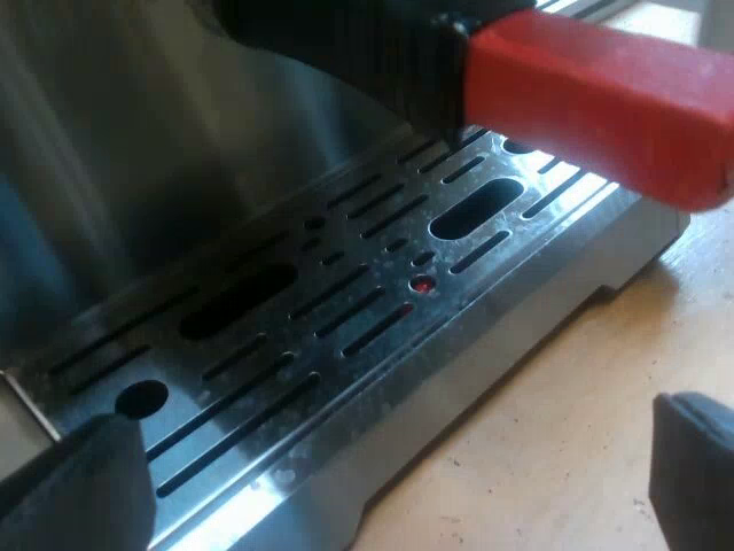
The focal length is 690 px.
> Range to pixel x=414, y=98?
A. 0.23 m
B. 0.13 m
B
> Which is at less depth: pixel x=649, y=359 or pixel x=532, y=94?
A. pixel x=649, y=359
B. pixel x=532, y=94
B
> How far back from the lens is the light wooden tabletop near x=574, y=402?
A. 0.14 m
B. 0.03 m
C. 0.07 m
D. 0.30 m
D
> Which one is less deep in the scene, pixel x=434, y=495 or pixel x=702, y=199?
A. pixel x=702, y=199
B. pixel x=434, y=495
A
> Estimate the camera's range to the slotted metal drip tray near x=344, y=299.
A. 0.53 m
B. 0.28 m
B
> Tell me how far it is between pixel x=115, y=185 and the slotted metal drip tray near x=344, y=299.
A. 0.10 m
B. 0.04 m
A
